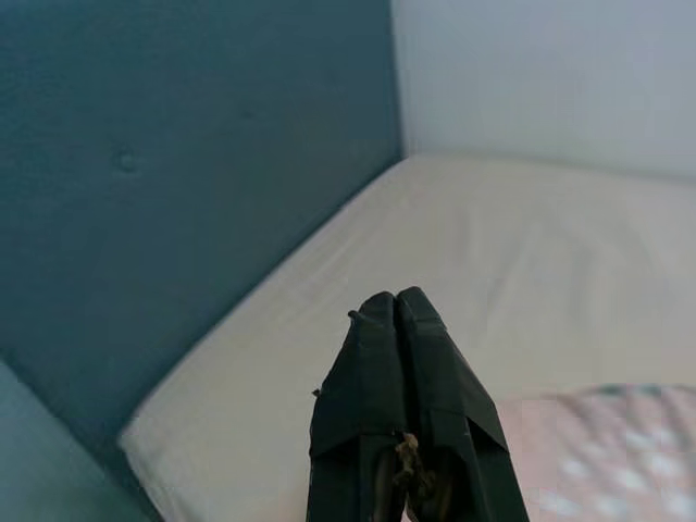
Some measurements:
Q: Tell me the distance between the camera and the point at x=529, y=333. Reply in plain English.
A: The estimated depth of the point at x=529, y=333 from the camera is 59.5cm.
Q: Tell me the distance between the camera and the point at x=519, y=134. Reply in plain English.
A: The estimated depth of the point at x=519, y=134 from the camera is 90.2cm.
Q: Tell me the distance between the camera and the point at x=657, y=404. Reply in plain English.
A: The estimated depth of the point at x=657, y=404 from the camera is 44.5cm.
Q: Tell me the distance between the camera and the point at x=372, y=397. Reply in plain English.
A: The estimated depth of the point at x=372, y=397 from the camera is 6.8cm.
